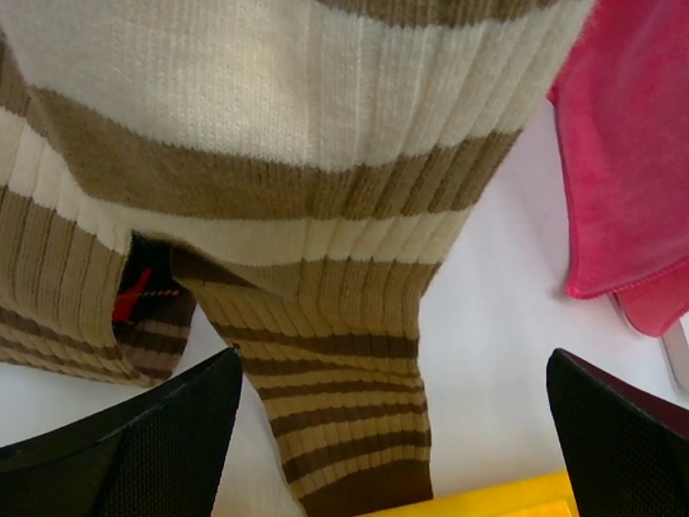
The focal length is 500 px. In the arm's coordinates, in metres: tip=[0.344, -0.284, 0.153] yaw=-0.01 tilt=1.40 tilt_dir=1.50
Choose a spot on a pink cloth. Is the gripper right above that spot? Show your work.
Pink cloth: at (681, 94)
Spot straight below the gripper: (316, 452)
Offset right in the image ≈ 0.205 m
Offset up in the image ≈ 0.228 m
Image right, in the arm's axes = (cos(yaw), sin(yaw)) = (cos(-0.01), sin(-0.01)) = (1.000, -0.010)
Image up, in the arm's axes = (-sin(yaw), cos(yaw)) = (0.010, 1.000)
Move = offset right × image right + offset up × image up = 0.205 × (1.000, -0.010) + 0.228 × (0.010, 1.000) = (0.207, 0.226) m
Goal = tip + move = (0.344, -0.284) + (0.207, 0.226) = (0.551, -0.058) m
Length of the move = √(0.207² + 0.226²) = 0.306 m
Lined up (within 0.02 m)? 0.306 ≥ 0.02, so no
